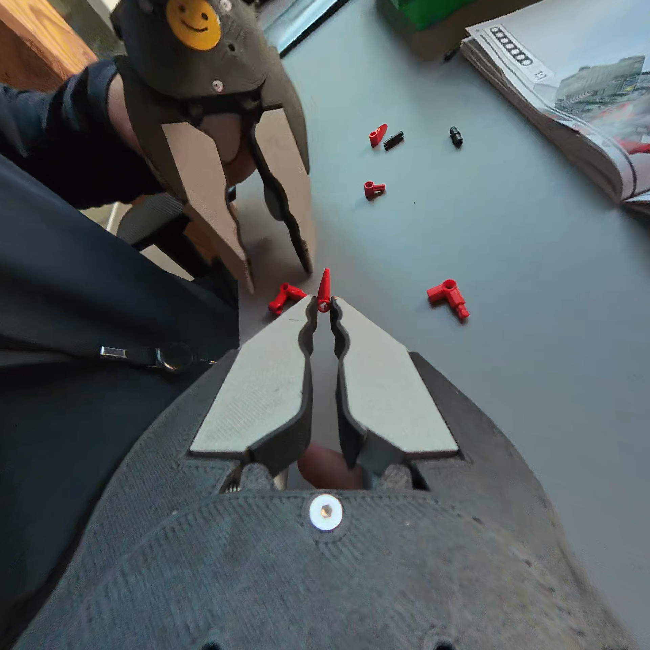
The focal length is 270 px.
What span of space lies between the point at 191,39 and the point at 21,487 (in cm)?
25.7

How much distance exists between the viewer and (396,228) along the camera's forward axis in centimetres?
18.9

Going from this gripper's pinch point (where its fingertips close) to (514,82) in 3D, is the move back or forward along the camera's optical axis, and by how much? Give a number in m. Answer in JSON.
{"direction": "forward", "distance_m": 0.031}

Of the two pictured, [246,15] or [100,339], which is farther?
[100,339]

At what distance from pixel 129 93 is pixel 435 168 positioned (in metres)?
0.188

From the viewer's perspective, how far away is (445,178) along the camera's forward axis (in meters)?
0.189

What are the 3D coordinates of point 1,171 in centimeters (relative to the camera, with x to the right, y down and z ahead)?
(-23.5, -11.1, 19.8)

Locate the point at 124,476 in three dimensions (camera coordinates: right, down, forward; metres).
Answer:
(-0.043, 0.033, 0.059)

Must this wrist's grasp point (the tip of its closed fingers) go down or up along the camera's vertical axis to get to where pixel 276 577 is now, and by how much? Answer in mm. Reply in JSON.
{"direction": "down", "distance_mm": 53}

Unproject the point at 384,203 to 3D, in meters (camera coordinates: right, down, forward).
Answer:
(0.044, -0.090, 0.202)

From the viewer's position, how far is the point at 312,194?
0.238 meters

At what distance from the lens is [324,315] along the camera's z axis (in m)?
0.185

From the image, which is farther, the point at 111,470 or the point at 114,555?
the point at 111,470

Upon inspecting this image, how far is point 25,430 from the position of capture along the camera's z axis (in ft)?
0.513

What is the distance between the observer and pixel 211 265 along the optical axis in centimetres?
44.0

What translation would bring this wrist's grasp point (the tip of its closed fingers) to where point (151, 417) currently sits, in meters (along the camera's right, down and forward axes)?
(-0.128, 0.082, 0.048)

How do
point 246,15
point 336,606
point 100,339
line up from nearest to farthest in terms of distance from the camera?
point 336,606 < point 246,15 < point 100,339

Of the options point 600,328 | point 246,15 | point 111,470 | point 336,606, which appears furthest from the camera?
point 111,470

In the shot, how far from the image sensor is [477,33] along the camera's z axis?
208 mm

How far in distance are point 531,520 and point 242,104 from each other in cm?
21.8

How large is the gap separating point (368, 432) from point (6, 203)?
0.288 m

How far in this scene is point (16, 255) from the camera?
182mm

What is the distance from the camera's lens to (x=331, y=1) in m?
0.349

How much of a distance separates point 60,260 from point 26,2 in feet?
2.532

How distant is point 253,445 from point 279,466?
0.012 metres

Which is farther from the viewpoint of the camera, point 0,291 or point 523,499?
point 0,291

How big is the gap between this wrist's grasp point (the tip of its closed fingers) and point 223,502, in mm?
114
